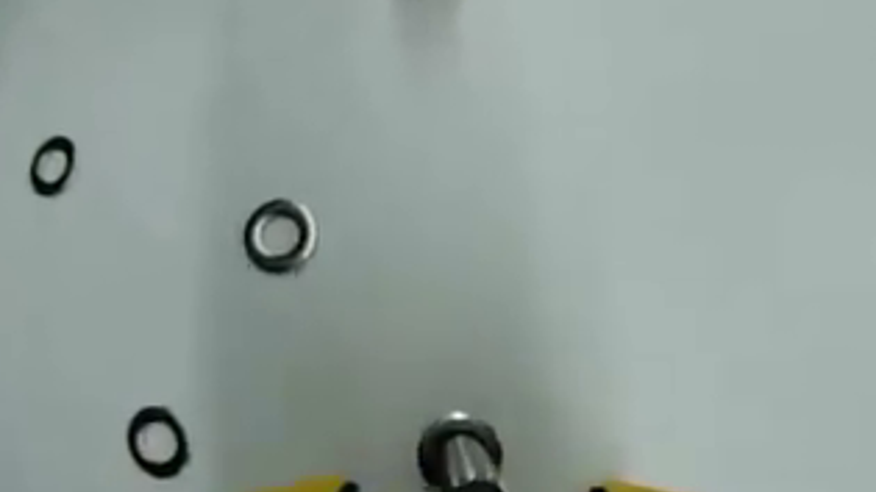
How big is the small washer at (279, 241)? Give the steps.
Actual span ~ 1.9 cm
Edges: (279, 198), (279, 273)
Apparent span = 273 - 198 = 75 px
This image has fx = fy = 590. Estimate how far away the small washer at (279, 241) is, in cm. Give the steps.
Depth = focal length * actual span / apparent span = 590 * 1.9 / 75 = 14.9 cm
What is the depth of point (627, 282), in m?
0.144
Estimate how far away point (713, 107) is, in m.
0.157
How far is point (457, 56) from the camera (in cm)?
15.9
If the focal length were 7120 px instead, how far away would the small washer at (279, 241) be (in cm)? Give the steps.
Depth = focal length * actual span / apparent span = 7120 * 1.9 / 75 = 180.4 cm
